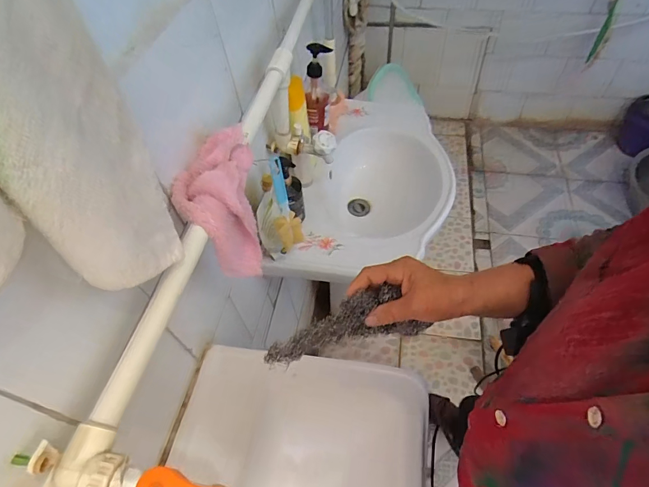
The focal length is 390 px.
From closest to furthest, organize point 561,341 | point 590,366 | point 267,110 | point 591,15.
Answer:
point 590,366 < point 561,341 < point 267,110 < point 591,15

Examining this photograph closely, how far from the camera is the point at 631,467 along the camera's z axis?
19.4 centimetres

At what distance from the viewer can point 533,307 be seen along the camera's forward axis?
1.303 ft

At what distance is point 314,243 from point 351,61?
1.279 meters

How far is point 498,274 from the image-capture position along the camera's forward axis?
40.4cm

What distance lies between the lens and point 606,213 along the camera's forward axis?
5.648 ft

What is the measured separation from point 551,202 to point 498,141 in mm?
443

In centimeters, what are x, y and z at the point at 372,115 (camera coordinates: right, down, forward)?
(14.0, -36.8, 110.8)

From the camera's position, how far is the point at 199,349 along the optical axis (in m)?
0.608

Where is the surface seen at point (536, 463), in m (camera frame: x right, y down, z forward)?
(0.145, 0.150, 0.255)

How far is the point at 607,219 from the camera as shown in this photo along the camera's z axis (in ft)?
5.614

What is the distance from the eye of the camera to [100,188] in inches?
11.19

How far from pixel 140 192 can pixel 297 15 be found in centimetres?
86.8

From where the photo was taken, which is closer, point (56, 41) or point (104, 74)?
point (56, 41)

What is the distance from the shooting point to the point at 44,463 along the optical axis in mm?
318

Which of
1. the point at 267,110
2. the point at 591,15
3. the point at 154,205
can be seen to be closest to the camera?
the point at 154,205

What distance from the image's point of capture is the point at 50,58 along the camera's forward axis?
0.242m

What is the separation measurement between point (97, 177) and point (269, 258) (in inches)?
20.73

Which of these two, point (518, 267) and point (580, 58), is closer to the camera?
point (518, 267)

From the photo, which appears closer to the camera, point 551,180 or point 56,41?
point 56,41

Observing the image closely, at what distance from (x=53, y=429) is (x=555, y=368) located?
0.422m

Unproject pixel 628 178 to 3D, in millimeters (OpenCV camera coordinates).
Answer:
(1444, -307, 1744)

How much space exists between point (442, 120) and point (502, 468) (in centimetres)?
207.0
